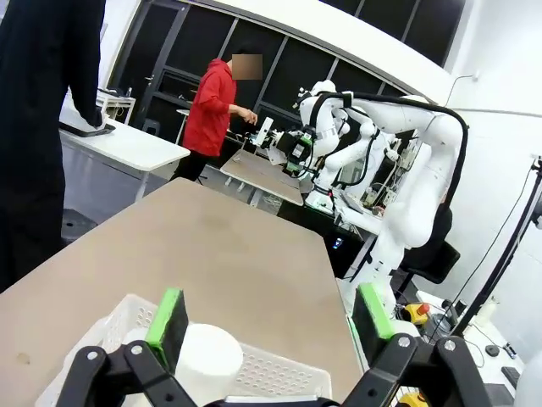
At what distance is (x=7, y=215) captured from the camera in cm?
76.4

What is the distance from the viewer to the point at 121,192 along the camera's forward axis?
2.875 meters

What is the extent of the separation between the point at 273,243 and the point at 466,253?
291.3 cm

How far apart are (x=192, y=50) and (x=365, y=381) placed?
5.357 meters

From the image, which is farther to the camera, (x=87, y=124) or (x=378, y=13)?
(x=378, y=13)

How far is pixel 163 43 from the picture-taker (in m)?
4.447

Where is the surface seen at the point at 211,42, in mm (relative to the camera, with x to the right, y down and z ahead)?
(-970, -2741, 4469)

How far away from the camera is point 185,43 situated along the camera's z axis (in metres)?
4.468

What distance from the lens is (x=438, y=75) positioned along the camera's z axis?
4.070 metres

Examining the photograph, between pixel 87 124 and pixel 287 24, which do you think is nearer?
pixel 87 124

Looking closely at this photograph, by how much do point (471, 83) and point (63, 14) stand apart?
4.722m

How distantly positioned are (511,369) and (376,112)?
3.826 feet

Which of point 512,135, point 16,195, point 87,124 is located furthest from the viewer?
point 512,135

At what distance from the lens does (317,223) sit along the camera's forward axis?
2.343m

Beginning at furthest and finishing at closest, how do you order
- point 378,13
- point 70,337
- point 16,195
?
point 378,13
point 16,195
point 70,337

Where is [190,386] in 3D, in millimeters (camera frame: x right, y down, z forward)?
(-58, 129, 192)

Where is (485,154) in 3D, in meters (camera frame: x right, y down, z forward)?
(2.560, -0.648, 2.962)

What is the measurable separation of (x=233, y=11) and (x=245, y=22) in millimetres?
275

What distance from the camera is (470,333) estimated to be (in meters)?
1.046

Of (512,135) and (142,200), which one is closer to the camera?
(142,200)

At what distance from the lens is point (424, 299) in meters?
1.214

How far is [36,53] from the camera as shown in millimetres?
601

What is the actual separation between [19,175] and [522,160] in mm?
3768
